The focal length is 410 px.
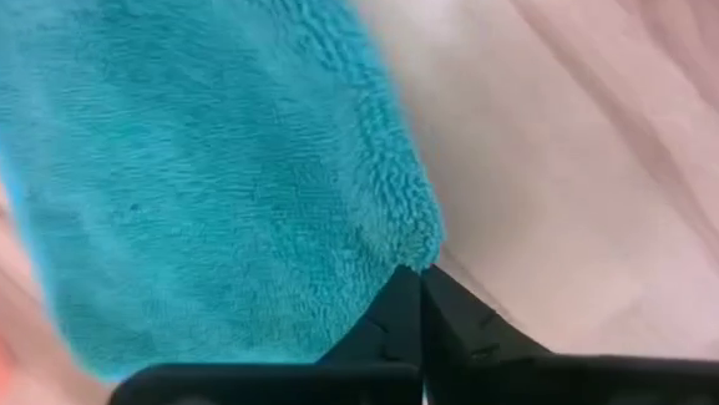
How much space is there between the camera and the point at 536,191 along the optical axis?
0.12 meters

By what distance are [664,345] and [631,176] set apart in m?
0.06

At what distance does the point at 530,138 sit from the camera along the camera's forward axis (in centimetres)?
11.4

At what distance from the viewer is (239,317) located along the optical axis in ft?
0.48

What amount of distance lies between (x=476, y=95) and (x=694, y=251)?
0.08 meters

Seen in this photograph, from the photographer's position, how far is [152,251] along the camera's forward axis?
15.1 cm

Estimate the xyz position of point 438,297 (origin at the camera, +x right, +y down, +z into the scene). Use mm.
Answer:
(16, 19, 82)

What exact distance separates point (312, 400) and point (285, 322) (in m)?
0.11

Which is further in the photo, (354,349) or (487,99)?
(487,99)

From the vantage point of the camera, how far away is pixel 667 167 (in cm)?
10.7

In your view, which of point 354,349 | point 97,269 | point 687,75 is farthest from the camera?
point 97,269

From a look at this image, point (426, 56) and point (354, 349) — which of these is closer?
point (354, 349)

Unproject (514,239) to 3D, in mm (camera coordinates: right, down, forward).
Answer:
(47, 11, 122)

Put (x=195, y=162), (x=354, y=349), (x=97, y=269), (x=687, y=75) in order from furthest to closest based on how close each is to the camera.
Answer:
(x=97, y=269) → (x=195, y=162) → (x=687, y=75) → (x=354, y=349)

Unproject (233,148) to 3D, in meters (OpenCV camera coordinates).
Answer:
(-0.041, -0.017, 0.133)

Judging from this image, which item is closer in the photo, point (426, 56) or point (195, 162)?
point (426, 56)

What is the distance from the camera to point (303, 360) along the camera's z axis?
0.473ft

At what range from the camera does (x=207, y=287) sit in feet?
0.49

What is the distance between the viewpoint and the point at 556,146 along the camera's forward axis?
11.3 centimetres

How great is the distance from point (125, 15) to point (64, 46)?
0.03 meters

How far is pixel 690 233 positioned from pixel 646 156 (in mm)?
26

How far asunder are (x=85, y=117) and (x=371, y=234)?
10.9cm

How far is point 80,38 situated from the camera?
13.6 centimetres
